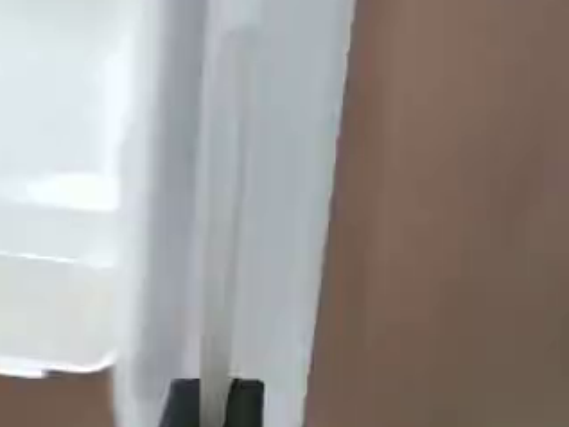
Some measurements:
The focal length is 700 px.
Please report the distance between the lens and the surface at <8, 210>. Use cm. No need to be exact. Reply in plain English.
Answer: The distance between the lens and the surface at <8, 210> is 41 cm.
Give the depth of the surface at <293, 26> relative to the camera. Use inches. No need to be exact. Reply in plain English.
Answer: The camera is separated from the surface at <293, 26> by 6 in.
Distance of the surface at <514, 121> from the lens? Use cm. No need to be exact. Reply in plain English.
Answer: Seen from the camera, the surface at <514, 121> lies at a depth of 42 cm.
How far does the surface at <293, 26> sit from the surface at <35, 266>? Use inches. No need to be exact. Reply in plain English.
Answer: Straight-line distance, the surface at <35, 266> to the surface at <293, 26>: 12 in.
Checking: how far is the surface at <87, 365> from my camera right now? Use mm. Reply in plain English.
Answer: Along the camera's viewing axis, the surface at <87, 365> is 352 mm out.
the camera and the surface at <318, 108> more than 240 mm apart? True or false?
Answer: False
